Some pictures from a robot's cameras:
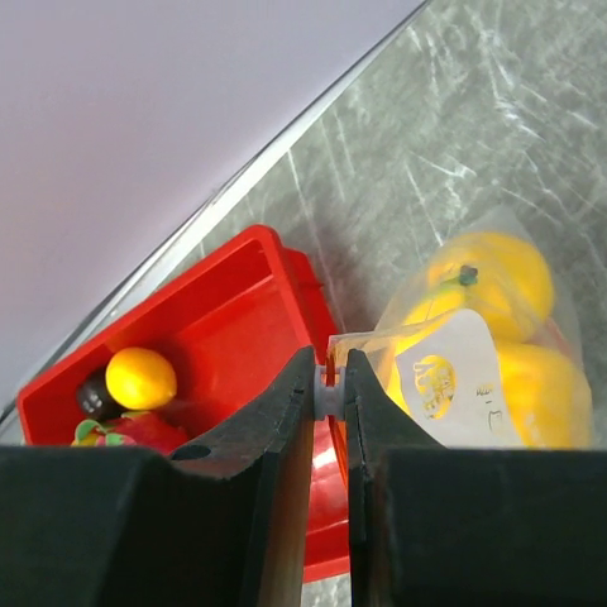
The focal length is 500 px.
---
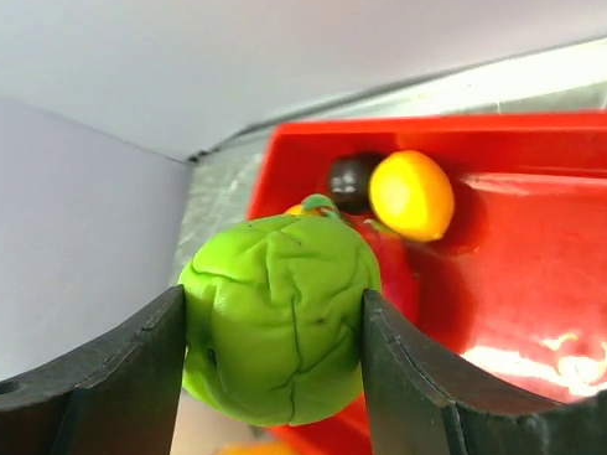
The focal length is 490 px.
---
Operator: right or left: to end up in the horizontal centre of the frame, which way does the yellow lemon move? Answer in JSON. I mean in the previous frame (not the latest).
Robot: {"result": "right"}
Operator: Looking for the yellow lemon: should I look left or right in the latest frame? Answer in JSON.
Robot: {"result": "right"}
